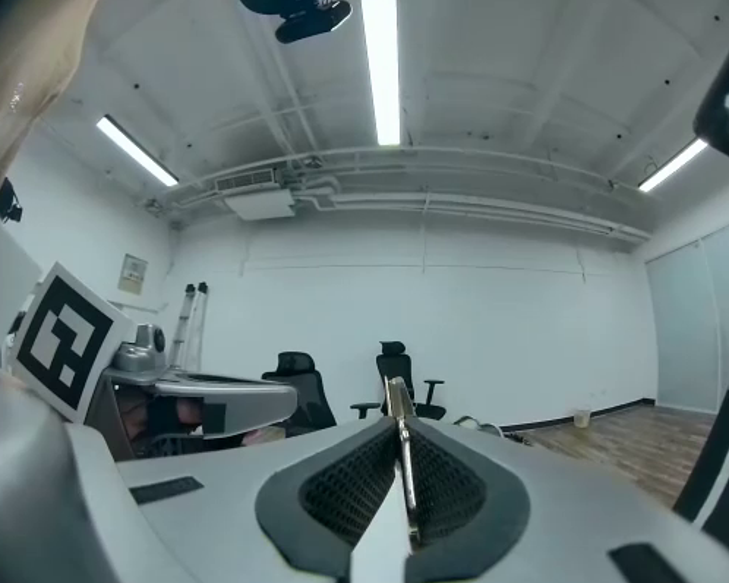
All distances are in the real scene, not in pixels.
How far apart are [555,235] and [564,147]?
1.27 m

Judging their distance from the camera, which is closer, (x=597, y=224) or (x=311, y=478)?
(x=311, y=478)

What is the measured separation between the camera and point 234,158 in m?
2.68

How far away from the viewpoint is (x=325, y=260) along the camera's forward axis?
9.304ft

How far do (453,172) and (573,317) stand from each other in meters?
2.49

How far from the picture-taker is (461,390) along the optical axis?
7.286 ft

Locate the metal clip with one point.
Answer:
[404, 450]

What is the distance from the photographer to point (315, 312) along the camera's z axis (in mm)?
2689

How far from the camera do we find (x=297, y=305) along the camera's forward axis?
9.010ft

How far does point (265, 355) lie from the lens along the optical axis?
266.5 cm

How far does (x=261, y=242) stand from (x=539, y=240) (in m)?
3.92

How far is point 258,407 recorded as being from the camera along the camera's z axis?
14.7cm

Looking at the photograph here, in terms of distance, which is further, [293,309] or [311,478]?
[293,309]

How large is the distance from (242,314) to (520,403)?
3722 mm

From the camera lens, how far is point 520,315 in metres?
2.29

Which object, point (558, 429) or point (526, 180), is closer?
point (558, 429)

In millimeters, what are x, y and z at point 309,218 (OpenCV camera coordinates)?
(-770, -999, 3027)

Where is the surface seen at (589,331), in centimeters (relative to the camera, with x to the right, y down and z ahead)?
(300.5, 51.0, 204.0)
